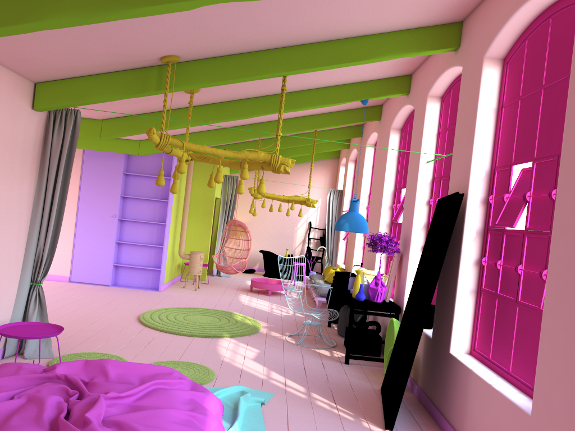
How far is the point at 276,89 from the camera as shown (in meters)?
7.09

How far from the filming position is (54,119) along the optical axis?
5.73 meters

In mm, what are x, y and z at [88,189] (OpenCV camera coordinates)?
(-4036, -635, 10096)

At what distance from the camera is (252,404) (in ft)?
15.5

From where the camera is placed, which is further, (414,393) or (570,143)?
(414,393)

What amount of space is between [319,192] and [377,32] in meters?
10.4

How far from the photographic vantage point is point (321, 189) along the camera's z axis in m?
15.7

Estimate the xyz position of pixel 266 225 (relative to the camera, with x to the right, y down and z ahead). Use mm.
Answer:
(-662, 146, 15657)

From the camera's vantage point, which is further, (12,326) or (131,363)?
(12,326)

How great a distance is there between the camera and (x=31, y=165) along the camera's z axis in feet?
17.8

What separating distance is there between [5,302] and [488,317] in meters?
4.81

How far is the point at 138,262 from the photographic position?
10389mm

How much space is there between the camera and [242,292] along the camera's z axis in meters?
11.3

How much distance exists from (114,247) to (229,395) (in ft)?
20.1

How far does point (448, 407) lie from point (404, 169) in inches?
173

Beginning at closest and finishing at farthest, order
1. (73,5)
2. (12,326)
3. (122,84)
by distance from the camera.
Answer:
(73,5), (12,326), (122,84)

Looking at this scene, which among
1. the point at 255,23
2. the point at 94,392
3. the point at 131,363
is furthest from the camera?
the point at 255,23

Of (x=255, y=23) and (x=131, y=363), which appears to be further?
(x=255, y=23)

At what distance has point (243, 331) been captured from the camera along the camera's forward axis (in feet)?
24.2

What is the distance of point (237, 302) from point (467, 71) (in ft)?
21.2

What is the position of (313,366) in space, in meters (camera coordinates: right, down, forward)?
(0.32, 1.81, 6.20)

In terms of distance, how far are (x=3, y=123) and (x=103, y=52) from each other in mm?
1193

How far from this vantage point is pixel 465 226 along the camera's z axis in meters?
4.72
